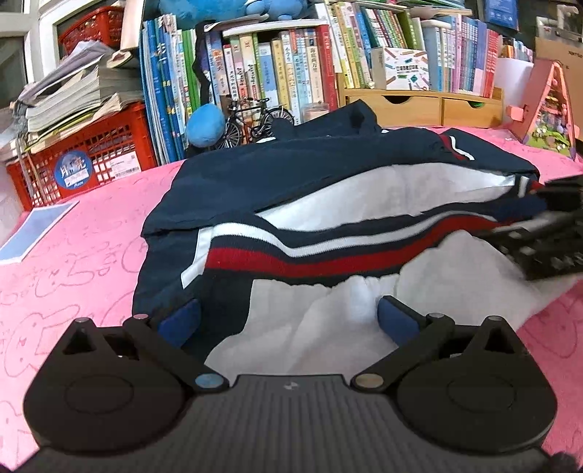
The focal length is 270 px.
For this image, determine the depth of the pink counter at <72, 255>. Tell me briefly.
=> It's 23.7 centimetres away.
How far apart, point to point, are the pink counter at <72, 255> and the spot at <165, 359>? Tell me briefly.
=> Roughly 27.6 centimetres in a straight line.
How far off is the spot at <165, 359> from whoever took this picture? Tell me briefly.
=> I'd say 6.5 centimetres.
The spot at <437, 123> from the spot at <260, 218>, distance? Tell me briefly.
=> Estimated: 52.7 centimetres.
Which sits further from the lens, the spot at <437, 123> or the spot at <302, 18>? Tell me briefly.
=> The spot at <437, 123> is further away.
Depth-wise, the spot at <388, 194> or the spot at <290, 11>: which comes first? Tell me briefly.
=> Should be the spot at <388, 194>.
From the spot at <388, 194>, how far is the spot at <495, 142>? Tell me briefly.
=> Somewhere around 41.9 centimetres.
What's the depth to the spot at <495, 142>? Tell me briefly.
=> Roughly 42.2 centimetres from the viewpoint.
